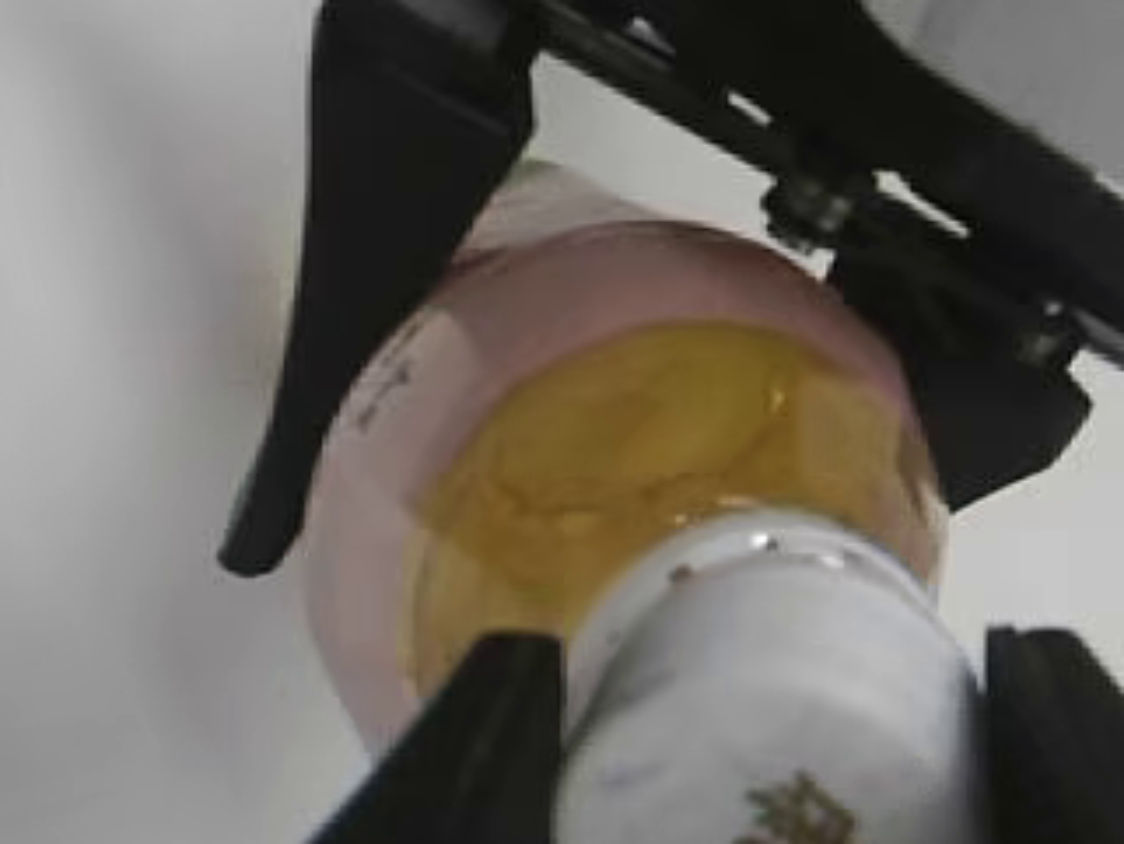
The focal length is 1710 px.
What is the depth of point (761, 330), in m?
0.15
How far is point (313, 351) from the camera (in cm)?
16.6
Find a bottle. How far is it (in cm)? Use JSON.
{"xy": [635, 446], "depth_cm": 13.8}
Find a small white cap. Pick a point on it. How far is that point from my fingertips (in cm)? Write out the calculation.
Where the fingertips would meet: pixel (779, 769), depth ≈ 12.1 cm
Small white cap: pixel (768, 814), depth ≈ 10.2 cm
Forward = object depth − fingertip depth = 10.2 − 12.1 = -1.9 cm
Right of the fingertips ≈ 0.0 cm
Down from the fingertips ≈ -0.1 cm
Total distance = √(forward² + right² + down²) = √((-1.9)² + 0.0² + (-0.1)²) = 1.9 cm
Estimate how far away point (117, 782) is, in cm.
32.1
